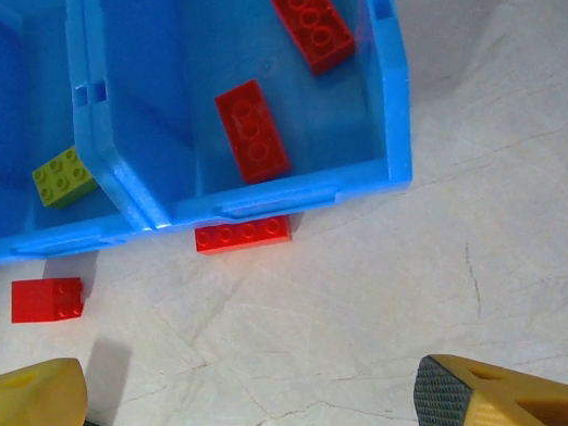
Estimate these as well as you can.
<question>Suppose the picture were reflected as in a mirror. Where would the red lego at (318, 30) sit relative to the gripper, left or right?</question>
<answer>left</answer>
<question>Would nudging the camera leftward bring the blue bin at (168, 33) closer to the middle of the view?</question>
<answer>yes</answer>
<question>Would the blue bin at (168, 33) be right of centre in a horizontally flipped copy of this image?</question>
<answer>yes</answer>
